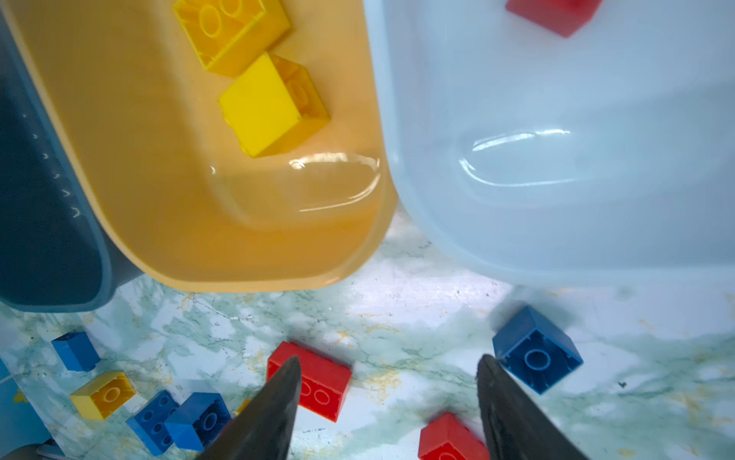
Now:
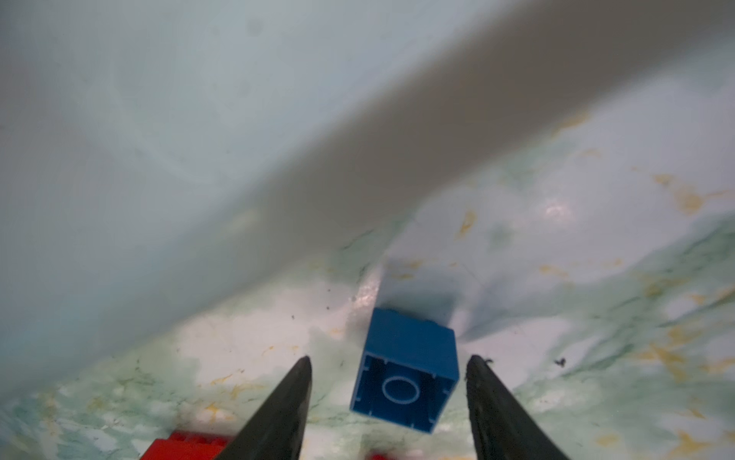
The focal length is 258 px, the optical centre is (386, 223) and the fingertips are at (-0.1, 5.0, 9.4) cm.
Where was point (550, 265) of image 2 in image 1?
[645, 320]
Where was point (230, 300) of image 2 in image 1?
[421, 265]
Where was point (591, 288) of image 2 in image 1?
[663, 343]
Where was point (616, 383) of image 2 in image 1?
[650, 411]
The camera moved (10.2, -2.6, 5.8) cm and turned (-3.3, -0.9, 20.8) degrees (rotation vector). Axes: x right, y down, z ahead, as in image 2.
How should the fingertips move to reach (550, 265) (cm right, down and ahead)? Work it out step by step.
Same point in image 1: (645, 320)
Lens distortion: small
Without the rotation = (645, 320) rotated by (3.3, 0.9, -20.8) degrees = (666, 206)
Disparity in x = 666 - 550 = 116 px
Pixels from centre = 666 - 386 = 280 px
Depth = (focal length * move right - pixels from centre * move ahead) / disparity = (258 * 10.2 - 280 * 5.8) / 116 = (2631.6 - 1624) / 116 = 1007.6 / 116 = 8.7 cm
Right of the camera = (x - centre x) * depth / focal length = (550 - 386) * 8.7 / 258 = 5.5 cm
Down from the camera = (y - centre y) * depth / focal length = (265 - 223) * 8.7 / 258 = 1.4 cm
Offset = (right, down, depth) - fingertips = (5.5, 1.4, 8.7) - (-0.1, 5.0, 9.4) = (5.6, -3.6, -0.7) cm
Is that point where the fingertips would close? no
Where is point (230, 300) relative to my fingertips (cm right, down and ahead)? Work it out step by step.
Same point in image 1: (421, 265)
Lens distortion: small
Without the rotation = (421, 265) rotated by (3.3, 0.9, -20.8) degrees = (435, 234)
Disparity in x = 435 - 230 = 205 px
Pixels from centre = 435 - 386 = 49 px
Depth = (focal length * move right - pixels from centre * move ahead) / disparity = (258 * 10.2 - 49 * 5.8) / 205 = (2631.6 - 284.2) / 205 = 2347.4 / 205 = 11.5 cm
Right of the camera ~ -7.0 cm
Down from the camera ~ 3.2 cm
Offset = (right, down, depth) - fingertips = (-7.0, 3.2, 11.5) - (-0.1, 5.0, 9.4) = (-6.9, -1.8, 2.1) cm
Is that point where the fingertips would close? no
